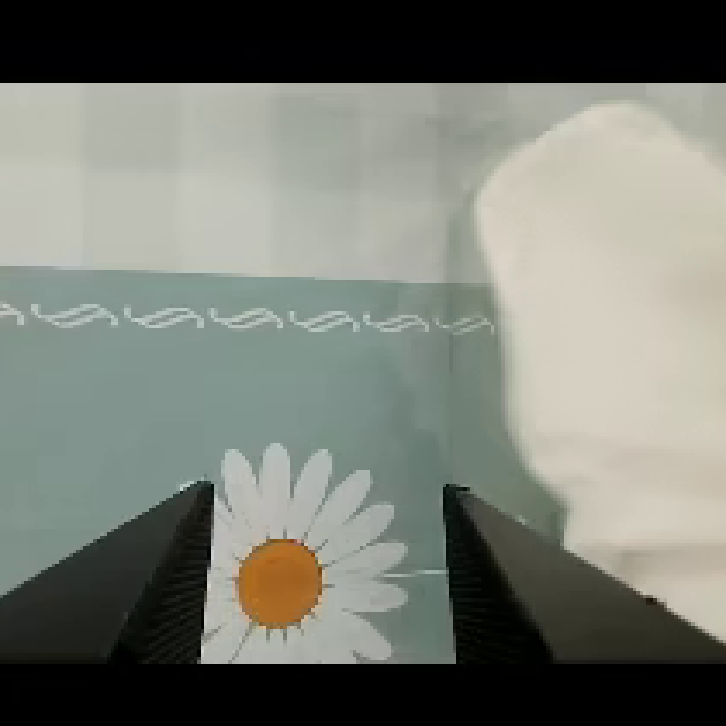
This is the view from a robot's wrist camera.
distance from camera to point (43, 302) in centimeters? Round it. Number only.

32

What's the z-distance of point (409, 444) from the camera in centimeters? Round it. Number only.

37

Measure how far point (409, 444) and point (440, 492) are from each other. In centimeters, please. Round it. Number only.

3

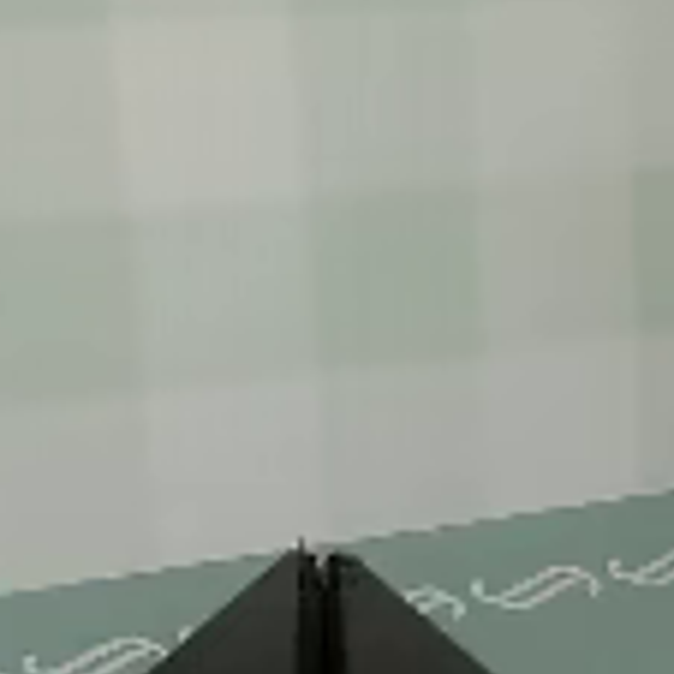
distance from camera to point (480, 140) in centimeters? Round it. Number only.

32

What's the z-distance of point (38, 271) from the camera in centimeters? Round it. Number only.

30

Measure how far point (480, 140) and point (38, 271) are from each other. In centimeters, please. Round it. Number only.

10

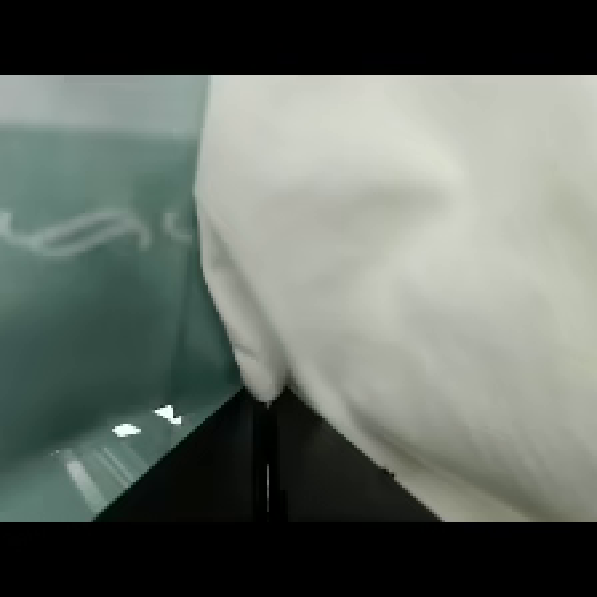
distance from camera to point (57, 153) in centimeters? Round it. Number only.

12

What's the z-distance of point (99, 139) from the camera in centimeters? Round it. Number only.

12

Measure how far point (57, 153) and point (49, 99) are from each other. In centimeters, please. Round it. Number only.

1

